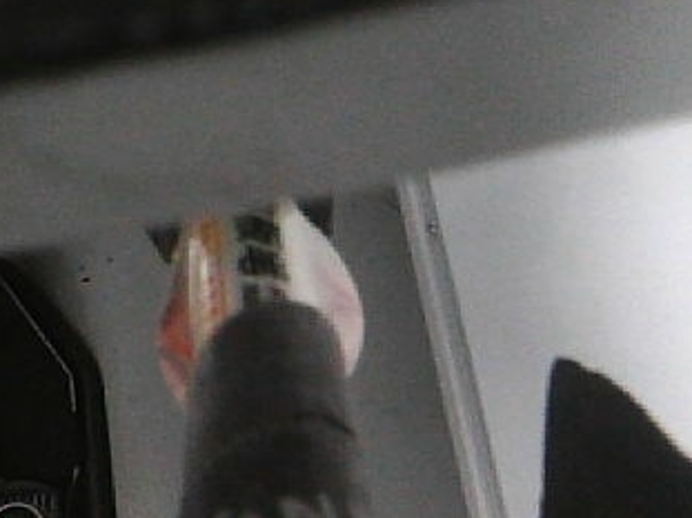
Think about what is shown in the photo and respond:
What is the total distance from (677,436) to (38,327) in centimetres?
74.1

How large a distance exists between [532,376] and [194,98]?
362 millimetres

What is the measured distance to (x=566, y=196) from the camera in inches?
15.63

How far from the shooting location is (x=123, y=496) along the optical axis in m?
1.081

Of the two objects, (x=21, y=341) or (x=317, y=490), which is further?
(x=21, y=341)

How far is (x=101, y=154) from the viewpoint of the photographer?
6.1cm

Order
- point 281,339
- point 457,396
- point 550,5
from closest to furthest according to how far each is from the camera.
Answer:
point 550,5 → point 281,339 → point 457,396

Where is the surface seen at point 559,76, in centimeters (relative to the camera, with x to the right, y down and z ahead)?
(1.2, -1.1, 6.4)

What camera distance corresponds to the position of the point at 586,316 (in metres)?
0.390

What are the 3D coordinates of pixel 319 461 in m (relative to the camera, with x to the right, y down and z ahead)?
(-0.003, 0.021, 0.118)

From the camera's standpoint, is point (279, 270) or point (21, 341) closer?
point (279, 270)

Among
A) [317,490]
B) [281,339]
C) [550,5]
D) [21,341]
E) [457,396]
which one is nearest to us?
[550,5]

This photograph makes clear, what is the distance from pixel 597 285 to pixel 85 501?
2.332ft

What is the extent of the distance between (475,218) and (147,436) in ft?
2.423

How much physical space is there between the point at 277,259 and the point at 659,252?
0.796 ft

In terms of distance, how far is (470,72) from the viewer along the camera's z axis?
62 mm

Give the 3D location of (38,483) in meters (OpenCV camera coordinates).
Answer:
(-0.264, 0.193, 0.936)

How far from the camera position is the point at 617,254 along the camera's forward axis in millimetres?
381

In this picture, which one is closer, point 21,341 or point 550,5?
point 550,5

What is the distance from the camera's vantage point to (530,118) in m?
0.069

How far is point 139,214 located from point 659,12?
3.3cm

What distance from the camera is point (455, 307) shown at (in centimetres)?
43.9

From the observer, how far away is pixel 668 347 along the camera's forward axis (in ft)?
1.201
